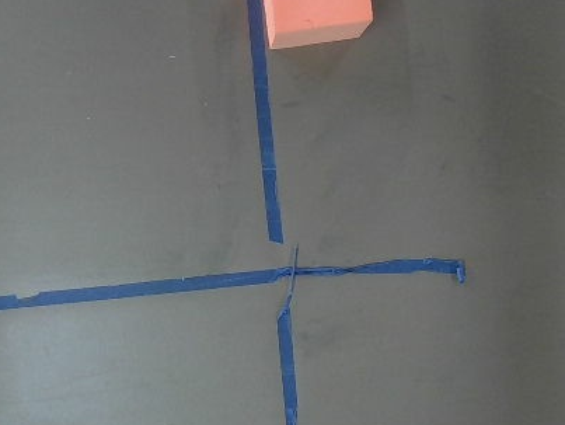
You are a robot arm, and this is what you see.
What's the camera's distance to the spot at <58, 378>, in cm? 47.2 cm
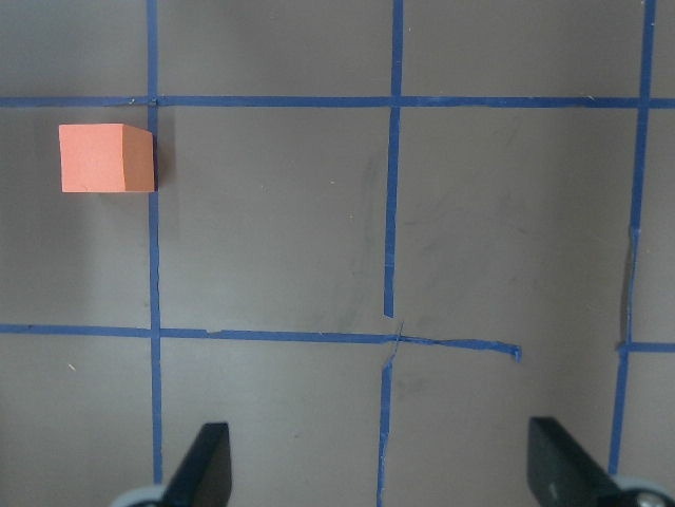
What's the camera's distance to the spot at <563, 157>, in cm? 47.7 cm
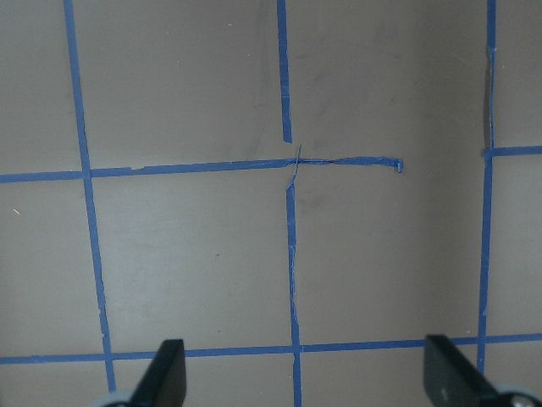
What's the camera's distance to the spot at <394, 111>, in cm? 46.2 cm
